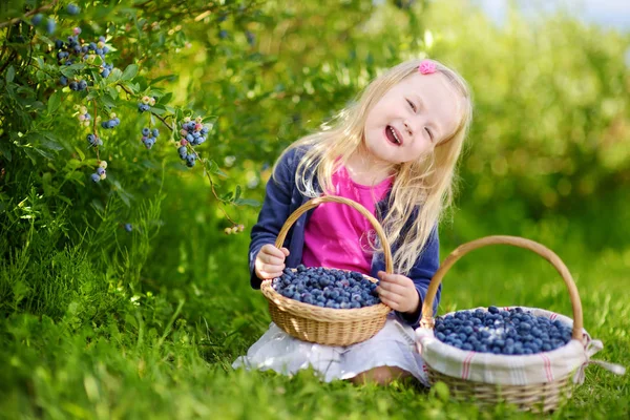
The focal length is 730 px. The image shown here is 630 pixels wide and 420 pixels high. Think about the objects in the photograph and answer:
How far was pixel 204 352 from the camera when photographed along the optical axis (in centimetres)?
260

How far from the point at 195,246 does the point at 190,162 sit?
1.09m

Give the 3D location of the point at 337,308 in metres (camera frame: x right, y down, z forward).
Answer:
(0.07, 0.30, 2.24)

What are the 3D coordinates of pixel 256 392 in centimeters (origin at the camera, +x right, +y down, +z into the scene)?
(-16, 51, 204)

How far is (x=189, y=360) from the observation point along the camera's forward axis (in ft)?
7.68

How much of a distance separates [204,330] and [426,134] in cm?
113

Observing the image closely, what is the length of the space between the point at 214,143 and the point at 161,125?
0.78 feet

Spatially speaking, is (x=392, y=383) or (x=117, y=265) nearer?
(x=392, y=383)

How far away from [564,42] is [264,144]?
3.53m

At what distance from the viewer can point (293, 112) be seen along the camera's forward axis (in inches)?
142

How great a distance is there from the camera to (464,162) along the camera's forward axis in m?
5.74

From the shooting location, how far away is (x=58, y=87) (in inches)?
92.1

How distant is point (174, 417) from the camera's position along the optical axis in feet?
5.80

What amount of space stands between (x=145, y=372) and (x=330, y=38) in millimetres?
2905

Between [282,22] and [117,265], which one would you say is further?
[282,22]

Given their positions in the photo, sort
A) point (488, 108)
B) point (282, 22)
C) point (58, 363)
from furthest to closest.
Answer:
point (488, 108)
point (282, 22)
point (58, 363)

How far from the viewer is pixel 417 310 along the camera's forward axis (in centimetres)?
247

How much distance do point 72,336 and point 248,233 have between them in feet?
5.05

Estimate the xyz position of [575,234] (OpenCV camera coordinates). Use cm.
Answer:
(205, 19, 570)

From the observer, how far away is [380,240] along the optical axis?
2.57 m

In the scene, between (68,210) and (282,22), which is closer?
(68,210)

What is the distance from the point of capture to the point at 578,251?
5.46m

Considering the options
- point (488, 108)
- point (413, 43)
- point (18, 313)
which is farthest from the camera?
point (488, 108)
